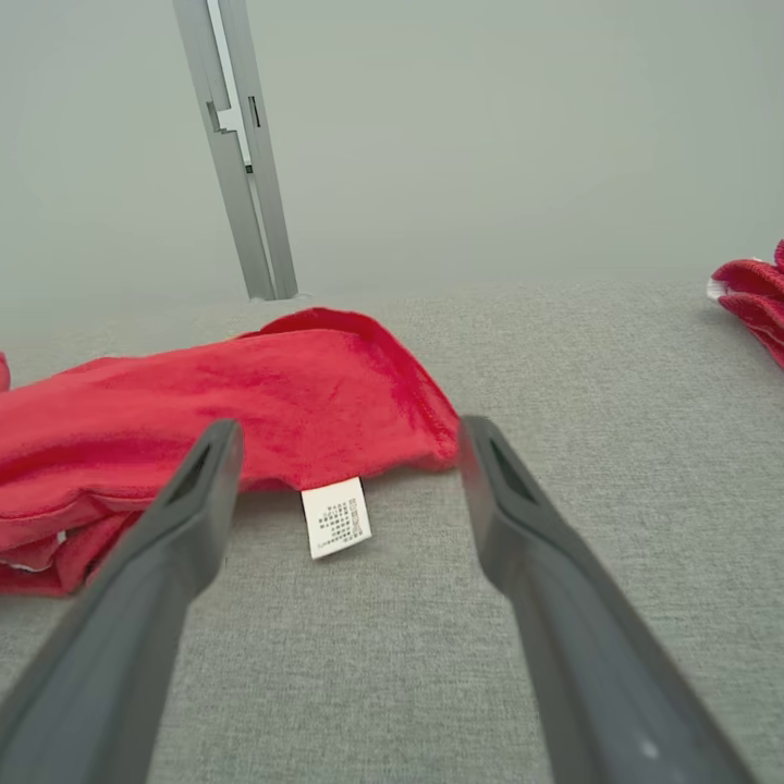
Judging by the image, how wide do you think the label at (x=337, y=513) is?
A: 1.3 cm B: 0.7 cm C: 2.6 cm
C
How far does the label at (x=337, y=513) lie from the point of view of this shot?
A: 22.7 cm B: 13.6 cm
A
